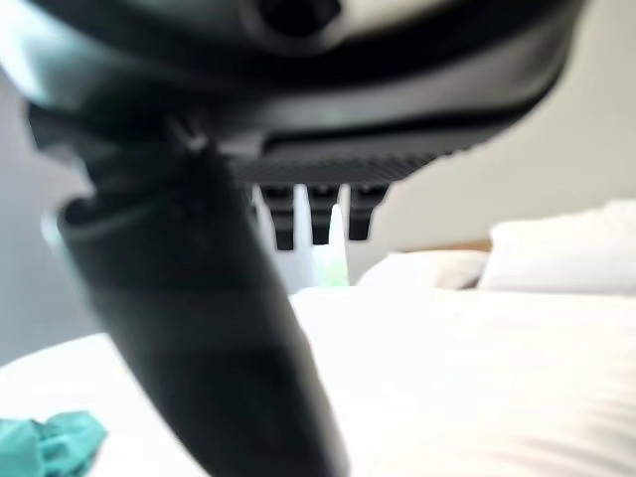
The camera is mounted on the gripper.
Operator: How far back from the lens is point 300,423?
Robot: Point 300,423 sits about 0.076 m away.
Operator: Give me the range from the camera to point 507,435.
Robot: Roughly 0.328 m from the viewpoint.
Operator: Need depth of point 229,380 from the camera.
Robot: It's 0.070 m away.
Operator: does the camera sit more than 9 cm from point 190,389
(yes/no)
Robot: No.
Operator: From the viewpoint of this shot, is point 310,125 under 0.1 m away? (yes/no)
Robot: Yes.
